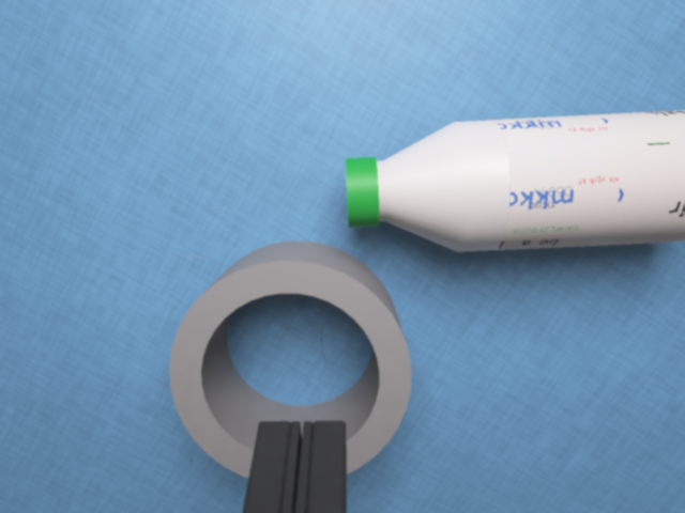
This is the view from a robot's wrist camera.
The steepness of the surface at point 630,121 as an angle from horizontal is 62 deg.
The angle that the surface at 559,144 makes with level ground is 36 deg.
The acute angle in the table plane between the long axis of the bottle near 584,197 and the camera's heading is 86 deg.
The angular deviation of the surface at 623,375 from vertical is 90 deg.
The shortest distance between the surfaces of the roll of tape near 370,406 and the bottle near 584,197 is 16 millimetres.
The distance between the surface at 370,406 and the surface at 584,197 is 123 millimetres.
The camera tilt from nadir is 12 deg.
